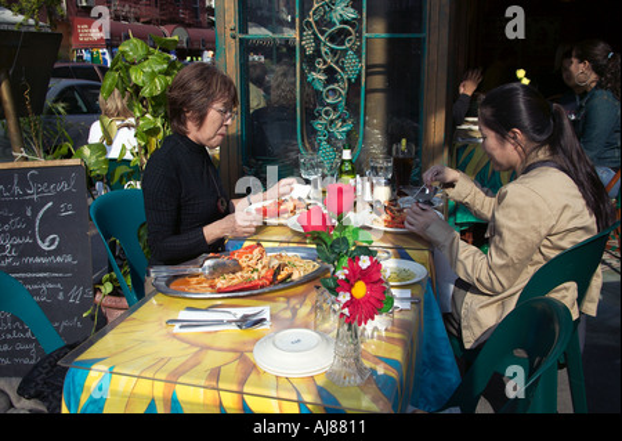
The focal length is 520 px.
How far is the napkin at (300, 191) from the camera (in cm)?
288.5
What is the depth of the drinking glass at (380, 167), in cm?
292.2
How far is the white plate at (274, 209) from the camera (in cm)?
247.8
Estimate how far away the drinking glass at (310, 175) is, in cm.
280.9
